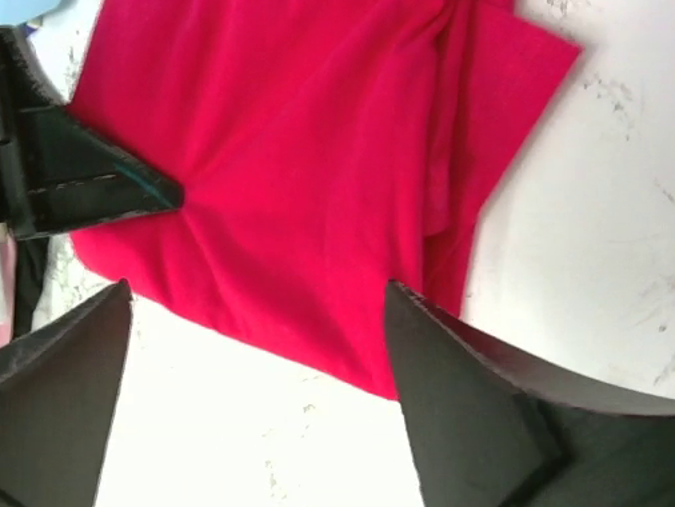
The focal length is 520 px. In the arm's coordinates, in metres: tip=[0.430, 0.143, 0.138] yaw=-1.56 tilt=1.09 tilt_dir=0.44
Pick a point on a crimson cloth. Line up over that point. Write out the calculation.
Crimson cloth: pixel (326, 66)
Going straight down, the gripper lands at: (420, 281)
Gap right in the picture ≈ -0.026 m
Gap up in the picture ≈ 0.099 m
Picture right, in the arm's axes = (cos(yaw), sin(yaw)) = (cos(-1.56), sin(-1.56)) = (0.011, -1.000)
Picture up, in the arm's axes = (-sin(yaw), cos(yaw)) = (1.000, 0.011)
Move = gap right * picture right + gap up * picture up = -0.026 * (0.011, -1.000) + 0.099 * (1.000, 0.011) = (0.099, 0.027) m
Target = tip + move = (0.430, 0.143) + (0.099, 0.027) = (0.529, 0.170) m
Distance to move = sqrt(0.099^2 + 0.027^2) = 0.103 m
Lined up before moving (within 0.02 m)? 0.103 >= 0.02, so no
